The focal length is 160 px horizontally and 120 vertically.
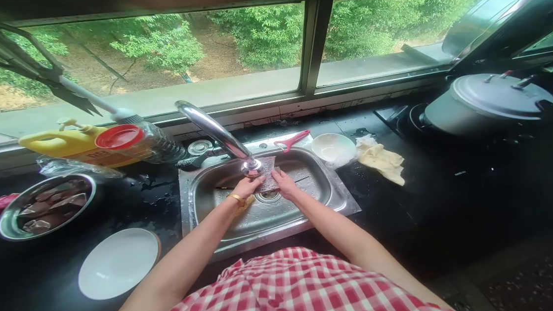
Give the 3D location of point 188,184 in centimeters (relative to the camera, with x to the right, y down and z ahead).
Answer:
(-29.3, 12.5, 56.7)

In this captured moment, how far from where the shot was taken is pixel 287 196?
0.434m

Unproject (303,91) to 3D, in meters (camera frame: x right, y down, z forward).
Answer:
(0.097, -0.301, 0.524)

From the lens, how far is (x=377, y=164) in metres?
0.496

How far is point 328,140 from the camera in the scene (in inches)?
21.59

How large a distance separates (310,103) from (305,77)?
14.7 centimetres

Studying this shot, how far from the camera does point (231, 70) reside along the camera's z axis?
6.289 m

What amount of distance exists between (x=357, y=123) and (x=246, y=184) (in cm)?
54.5

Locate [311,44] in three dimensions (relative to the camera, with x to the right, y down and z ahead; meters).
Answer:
(0.086, -0.366, 0.353)

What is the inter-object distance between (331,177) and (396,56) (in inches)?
32.97

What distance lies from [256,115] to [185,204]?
0.460 metres

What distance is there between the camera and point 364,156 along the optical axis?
0.525m

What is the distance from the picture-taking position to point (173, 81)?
607.3cm

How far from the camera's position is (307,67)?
0.423 meters

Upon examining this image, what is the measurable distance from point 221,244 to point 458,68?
1209 millimetres

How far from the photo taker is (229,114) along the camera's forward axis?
1.846ft

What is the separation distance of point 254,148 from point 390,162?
0.488m

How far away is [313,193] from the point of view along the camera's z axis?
0.615 metres
